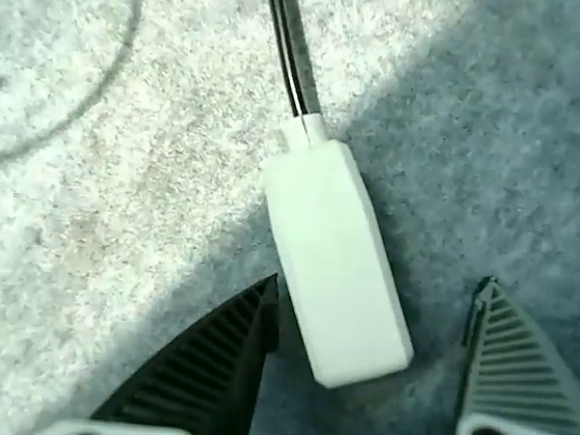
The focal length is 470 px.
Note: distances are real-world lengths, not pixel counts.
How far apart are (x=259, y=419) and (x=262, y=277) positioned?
3.7 centimetres

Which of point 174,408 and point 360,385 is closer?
point 174,408

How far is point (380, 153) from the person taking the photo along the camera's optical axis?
112 mm

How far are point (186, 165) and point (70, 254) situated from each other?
0.039 metres

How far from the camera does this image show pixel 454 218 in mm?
111

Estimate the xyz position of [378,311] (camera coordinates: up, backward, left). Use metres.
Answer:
(-0.018, -0.086, -0.016)

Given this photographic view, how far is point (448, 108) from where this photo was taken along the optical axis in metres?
0.110

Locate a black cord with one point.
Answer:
[288, 52]

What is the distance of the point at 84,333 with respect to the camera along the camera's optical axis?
0.123 meters

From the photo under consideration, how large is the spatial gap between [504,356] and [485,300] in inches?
0.66

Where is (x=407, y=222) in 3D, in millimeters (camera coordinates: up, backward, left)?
(-1, -112, -28)

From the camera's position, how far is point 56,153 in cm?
12.2

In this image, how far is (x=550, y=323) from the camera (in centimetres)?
10.9

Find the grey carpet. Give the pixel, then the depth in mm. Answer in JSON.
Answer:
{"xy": [511, 112], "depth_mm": 108}

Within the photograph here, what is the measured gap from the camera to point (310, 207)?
3.52 inches

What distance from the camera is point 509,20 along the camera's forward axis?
0.107m

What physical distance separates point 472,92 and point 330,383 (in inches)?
2.86

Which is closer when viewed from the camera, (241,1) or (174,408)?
(174,408)
